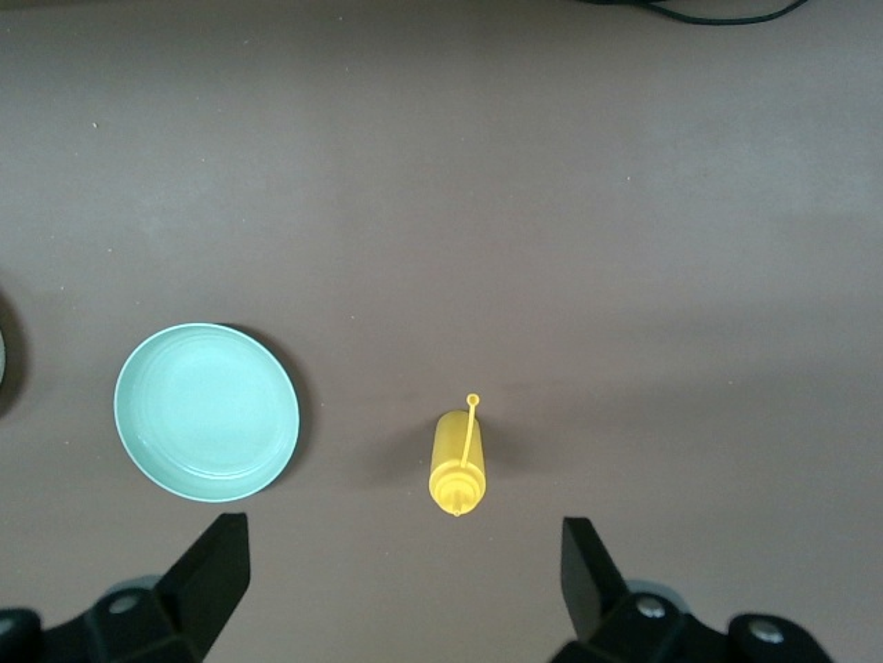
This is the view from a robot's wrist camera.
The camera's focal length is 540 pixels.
Query: If you cut the photo in half but wanted to keep the round mint-green plate at <207, 415>, which half would you throw away, right or left?
Result: right
Query: Suppose the image is cut in two down the middle and only the right piece is saved. Is the round mint-green plate at <207, 415> in the saved piece?
Result: no
